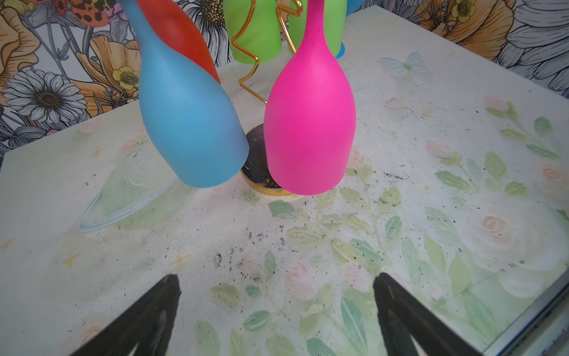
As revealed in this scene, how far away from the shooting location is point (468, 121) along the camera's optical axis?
1.349 feet

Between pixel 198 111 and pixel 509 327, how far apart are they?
1.349 feet

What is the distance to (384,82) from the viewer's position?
1.578ft

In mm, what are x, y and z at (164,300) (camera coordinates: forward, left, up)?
(83, 50, -47)

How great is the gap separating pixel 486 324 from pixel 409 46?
0.58 metres

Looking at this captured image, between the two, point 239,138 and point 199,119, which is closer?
point 199,119

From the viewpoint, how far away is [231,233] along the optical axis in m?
0.33

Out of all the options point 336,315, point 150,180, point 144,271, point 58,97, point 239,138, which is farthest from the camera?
point 58,97

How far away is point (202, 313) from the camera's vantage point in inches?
10.78

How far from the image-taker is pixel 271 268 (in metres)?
0.30

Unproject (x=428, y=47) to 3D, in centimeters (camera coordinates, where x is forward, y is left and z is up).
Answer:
(53.8, -38.1, 32.3)

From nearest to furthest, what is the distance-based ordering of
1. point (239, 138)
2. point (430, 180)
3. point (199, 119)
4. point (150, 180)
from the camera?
point (199, 119) → point (239, 138) → point (430, 180) → point (150, 180)

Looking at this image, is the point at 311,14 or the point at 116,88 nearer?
the point at 311,14

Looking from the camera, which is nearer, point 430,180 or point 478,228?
point 478,228

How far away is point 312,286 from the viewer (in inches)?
11.18

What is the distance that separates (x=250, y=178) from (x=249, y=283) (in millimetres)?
152

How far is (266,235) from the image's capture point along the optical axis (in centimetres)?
32.0

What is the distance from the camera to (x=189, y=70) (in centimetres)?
14.4

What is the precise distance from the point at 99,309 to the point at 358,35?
801mm

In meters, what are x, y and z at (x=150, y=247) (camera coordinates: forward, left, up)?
(0.319, 0.217, -0.104)

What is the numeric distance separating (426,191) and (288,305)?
0.28 metres

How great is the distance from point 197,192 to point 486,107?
1.971 feet

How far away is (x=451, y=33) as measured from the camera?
602mm
